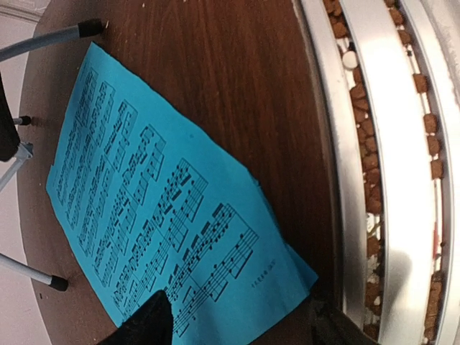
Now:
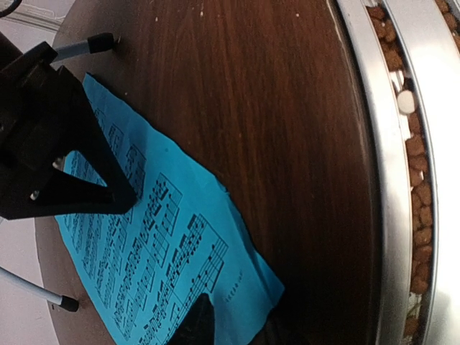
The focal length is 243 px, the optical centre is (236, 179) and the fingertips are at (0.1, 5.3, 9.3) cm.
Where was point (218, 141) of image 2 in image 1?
[199, 100]
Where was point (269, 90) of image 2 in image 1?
[240, 57]
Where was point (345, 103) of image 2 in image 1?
[300, 62]
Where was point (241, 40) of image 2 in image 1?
[218, 19]
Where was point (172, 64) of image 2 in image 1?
[158, 42]
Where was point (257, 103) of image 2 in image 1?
[231, 67]
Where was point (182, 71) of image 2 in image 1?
[167, 47]
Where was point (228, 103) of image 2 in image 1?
[207, 69]
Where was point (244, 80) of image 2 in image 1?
[220, 51]
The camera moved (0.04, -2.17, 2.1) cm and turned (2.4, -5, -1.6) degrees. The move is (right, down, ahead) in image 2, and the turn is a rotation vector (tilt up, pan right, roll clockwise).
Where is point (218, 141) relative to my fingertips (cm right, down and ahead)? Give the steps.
Same point in image 1: (199, 100)
Lens distortion: too large to triangulate
Depth by eye ≈ 11.4 cm
Right of the camera = (x − centre x) × depth / focal length = (218 − 236) × 11.4 / 243 = -0.8 cm
Down from the camera = (y − centre y) × depth / focal length = (141 − 179) × 11.4 / 243 = -1.8 cm
From the fingertips = (right, down, depth) − fingertips = (-0.8, -1.8, 11.4) − (0.1, 5.3, 9.3) = (-0.9, -7.1, 2.1) cm
Is that point where the fingertips would close? no
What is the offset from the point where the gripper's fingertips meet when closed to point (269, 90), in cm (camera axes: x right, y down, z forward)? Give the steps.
Same point in image 1: (240, 57)
Lens distortion: too large to triangulate
Depth by eye ≈ 9.8 cm
Right of the camera ≈ 1.4 cm
Down from the camera ≈ -3.8 cm
From the fingertips = (right, down, depth) − fingertips = (1.4, -3.8, 9.8) − (0.1, 5.3, 9.3) = (1.3, -9.1, 0.5) cm
Is that point where the fingertips would close? no
